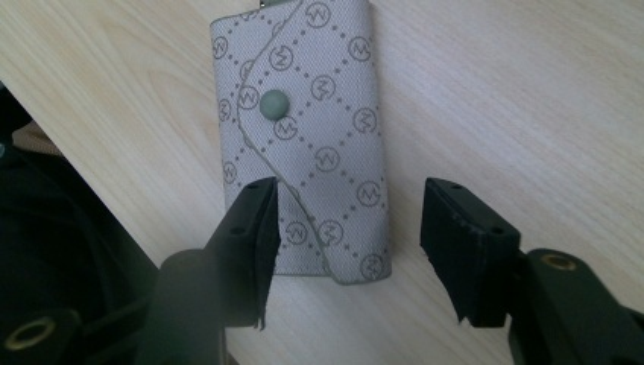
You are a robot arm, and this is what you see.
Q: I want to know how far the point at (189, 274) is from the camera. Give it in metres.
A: Around 0.062 metres.
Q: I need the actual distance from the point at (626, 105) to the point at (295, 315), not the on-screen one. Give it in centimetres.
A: Around 14.3 centimetres, point to point.
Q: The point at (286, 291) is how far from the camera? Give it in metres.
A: Looks like 0.144 metres.
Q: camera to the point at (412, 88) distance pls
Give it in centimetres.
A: It's roughly 12.6 centimetres from the lens.
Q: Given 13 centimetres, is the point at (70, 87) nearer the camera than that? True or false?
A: false
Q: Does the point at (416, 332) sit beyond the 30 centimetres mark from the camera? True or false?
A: false
